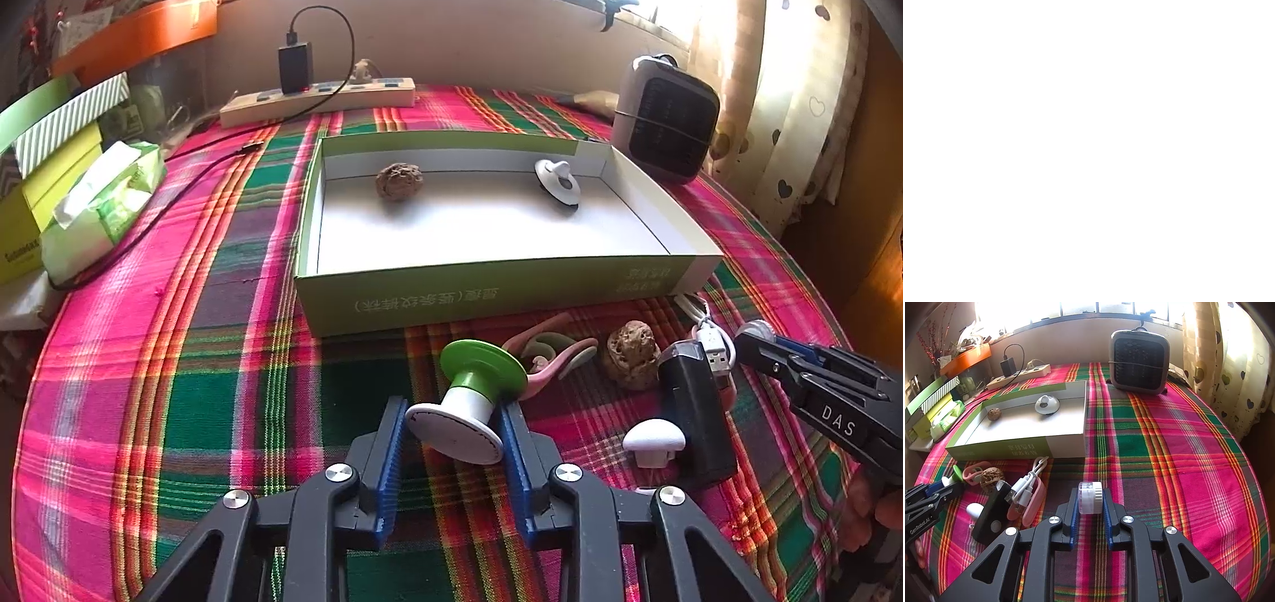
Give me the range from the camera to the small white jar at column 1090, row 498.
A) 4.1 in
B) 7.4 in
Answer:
A) 4.1 in
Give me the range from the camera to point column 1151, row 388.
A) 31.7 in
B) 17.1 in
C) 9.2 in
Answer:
C) 9.2 in
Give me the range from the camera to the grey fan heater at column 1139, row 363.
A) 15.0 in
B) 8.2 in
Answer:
B) 8.2 in
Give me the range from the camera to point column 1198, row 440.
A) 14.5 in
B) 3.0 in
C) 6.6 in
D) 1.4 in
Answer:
C) 6.6 in
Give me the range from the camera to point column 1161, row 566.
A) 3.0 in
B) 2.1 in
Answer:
B) 2.1 in
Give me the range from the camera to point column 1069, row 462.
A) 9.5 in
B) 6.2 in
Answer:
B) 6.2 in
